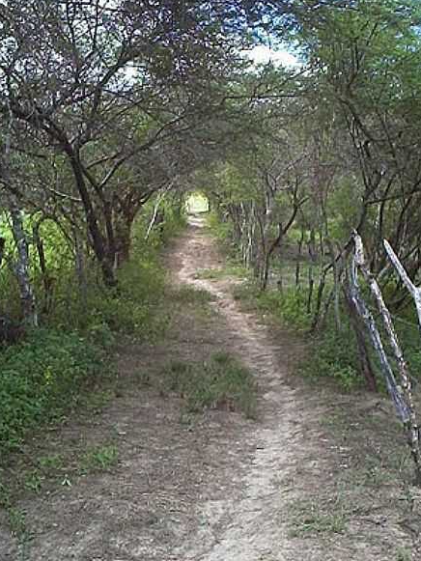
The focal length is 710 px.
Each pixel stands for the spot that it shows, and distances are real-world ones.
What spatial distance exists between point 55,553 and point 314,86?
30.2 ft

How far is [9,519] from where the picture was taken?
5.02 metres

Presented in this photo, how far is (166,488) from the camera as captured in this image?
19.1ft

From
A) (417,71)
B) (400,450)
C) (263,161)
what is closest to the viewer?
(400,450)

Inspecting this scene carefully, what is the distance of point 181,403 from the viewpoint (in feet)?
27.6

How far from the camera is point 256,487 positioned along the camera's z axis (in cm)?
598

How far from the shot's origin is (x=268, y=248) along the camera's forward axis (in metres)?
20.0

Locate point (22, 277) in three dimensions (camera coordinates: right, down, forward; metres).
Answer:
(-2.38, -0.04, 8.94)

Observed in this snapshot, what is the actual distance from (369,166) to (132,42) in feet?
14.3

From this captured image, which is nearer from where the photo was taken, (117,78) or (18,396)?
(18,396)

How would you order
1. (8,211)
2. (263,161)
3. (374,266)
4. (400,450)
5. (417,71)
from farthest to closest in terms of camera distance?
(263,161) → (374,266) → (8,211) → (417,71) → (400,450)

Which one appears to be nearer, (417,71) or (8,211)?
(417,71)

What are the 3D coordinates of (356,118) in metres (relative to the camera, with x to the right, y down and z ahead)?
(2.15, -2.39, 10.43)

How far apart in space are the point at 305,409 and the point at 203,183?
696 inches

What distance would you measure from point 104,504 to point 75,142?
8243mm

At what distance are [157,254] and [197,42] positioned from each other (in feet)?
57.1

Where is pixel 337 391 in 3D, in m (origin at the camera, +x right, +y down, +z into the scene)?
(1.62, 1.42, 9.13)

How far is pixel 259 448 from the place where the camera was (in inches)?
278

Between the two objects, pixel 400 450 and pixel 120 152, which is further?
pixel 120 152

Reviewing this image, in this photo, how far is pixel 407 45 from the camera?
9.37 m

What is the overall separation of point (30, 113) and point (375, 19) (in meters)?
4.73

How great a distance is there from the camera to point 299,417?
814 cm

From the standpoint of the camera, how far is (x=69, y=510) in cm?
522
